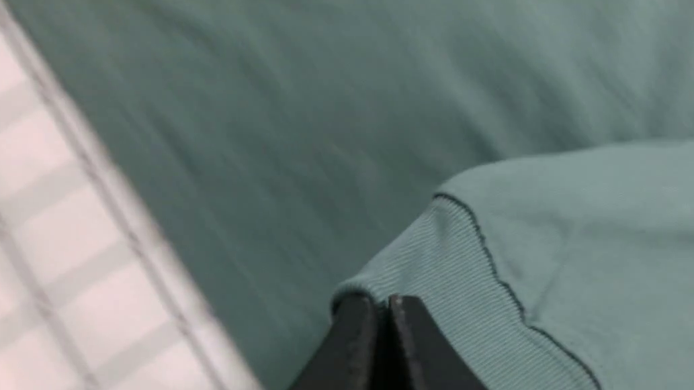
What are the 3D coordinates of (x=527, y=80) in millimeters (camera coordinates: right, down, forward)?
(86, -54, 284)

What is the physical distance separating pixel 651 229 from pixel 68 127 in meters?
0.264

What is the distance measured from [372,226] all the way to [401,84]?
0.220 ft

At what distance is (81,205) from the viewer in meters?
0.280

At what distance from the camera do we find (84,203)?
28.0 cm

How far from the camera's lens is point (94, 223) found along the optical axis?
27.9 centimetres

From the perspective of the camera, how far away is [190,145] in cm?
28.0

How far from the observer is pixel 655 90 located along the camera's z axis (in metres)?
0.283

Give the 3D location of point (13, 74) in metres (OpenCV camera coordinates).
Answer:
(-0.153, -0.055, 0.286)

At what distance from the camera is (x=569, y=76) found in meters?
0.284

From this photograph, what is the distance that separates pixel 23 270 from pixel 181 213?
2.89 inches

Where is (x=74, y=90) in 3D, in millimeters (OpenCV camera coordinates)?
(-126, -48, 285)

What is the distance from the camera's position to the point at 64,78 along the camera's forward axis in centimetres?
28.6

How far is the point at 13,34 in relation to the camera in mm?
287

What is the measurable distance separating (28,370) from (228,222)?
107 millimetres

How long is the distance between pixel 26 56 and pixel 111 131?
5.3cm

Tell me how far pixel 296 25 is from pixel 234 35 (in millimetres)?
29

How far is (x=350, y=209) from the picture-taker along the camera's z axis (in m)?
0.277
